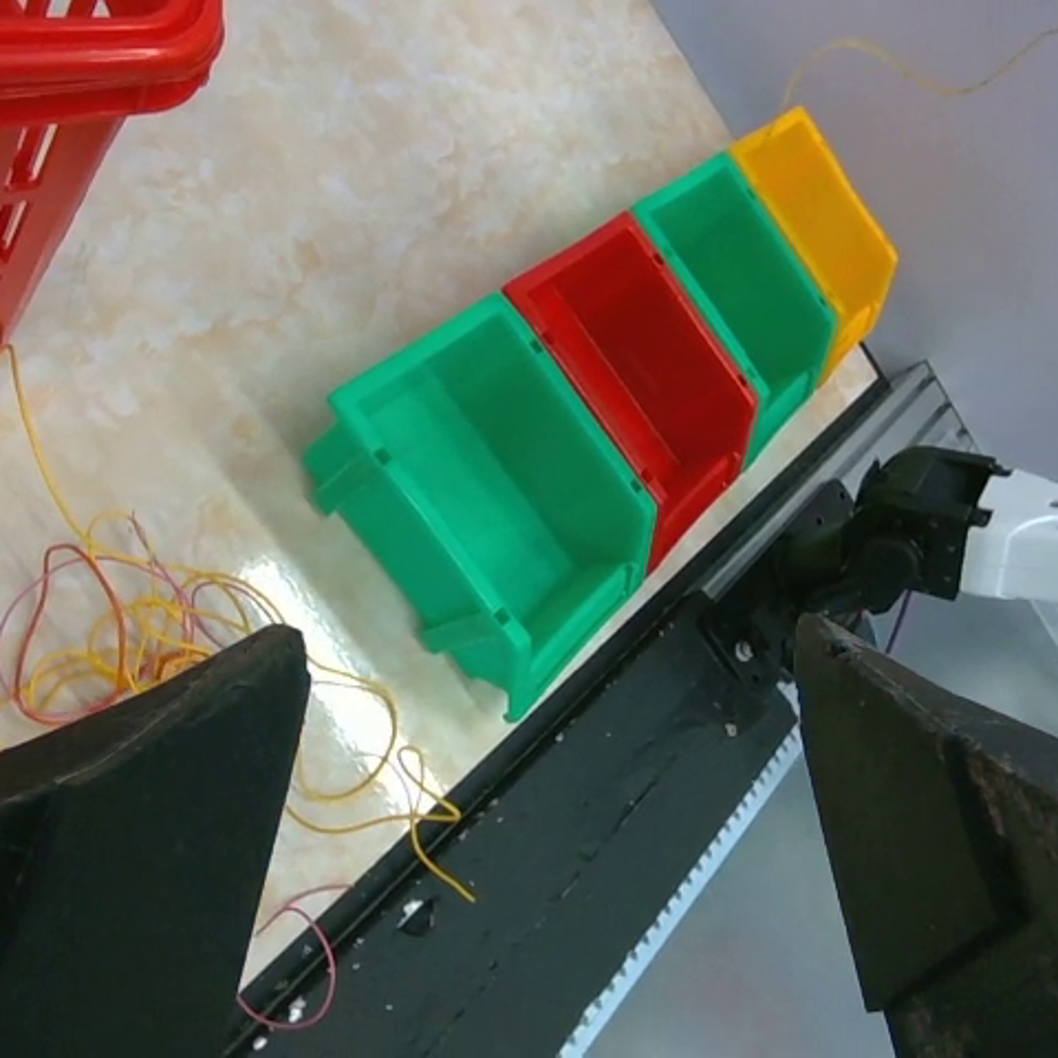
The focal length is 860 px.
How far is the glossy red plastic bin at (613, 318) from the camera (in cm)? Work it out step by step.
Physical span ~ 17.7 cm
Edges: (578, 242), (712, 500)
Span in pixels = sqrt((712 - 578)**2 + (500 - 242)**2) = 291 px
Distance from the camera = focal length * physical span / span in pixels = 860 * 17.7 / 291 = 52.3 cm
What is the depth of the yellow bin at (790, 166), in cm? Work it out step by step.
Physical span ~ 18.3 cm
Edges: (778, 117), (867, 334)
Span in pixels = sqrt((867 - 778)**2 + (334 - 117)**2) = 235 px
Distance from the camera = focal length * physical span / span in pixels = 860 * 18.3 / 235 = 67.0 cm
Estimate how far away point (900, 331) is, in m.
0.80
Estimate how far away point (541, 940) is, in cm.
43.7
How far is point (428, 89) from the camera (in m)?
0.55
